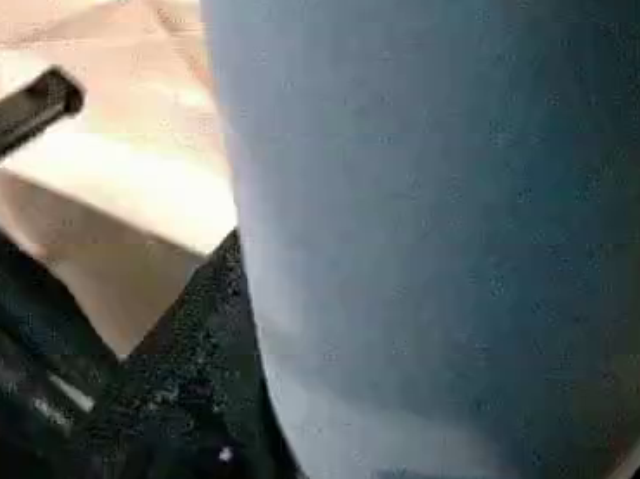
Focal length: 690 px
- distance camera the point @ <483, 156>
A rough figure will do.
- 45 mm
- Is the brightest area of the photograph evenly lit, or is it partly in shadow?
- It is partly in shadow, with a darker band beneath the brightly lit portion.
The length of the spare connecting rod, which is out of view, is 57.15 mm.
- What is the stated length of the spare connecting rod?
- 57.15 mm
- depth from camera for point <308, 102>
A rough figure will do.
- 48 mm
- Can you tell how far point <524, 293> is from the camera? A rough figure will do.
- 51 mm
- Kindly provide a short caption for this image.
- Blurry close-up of a smooth bluish-grey form
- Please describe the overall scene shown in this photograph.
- A large, smooth, bluish-grey surface fills most of the centre and right of the blurry view. To the left are a brightly lit cream-coloured surface and the end of a dark, bar-like object, while dark, speckled shapes occupy the lower left.
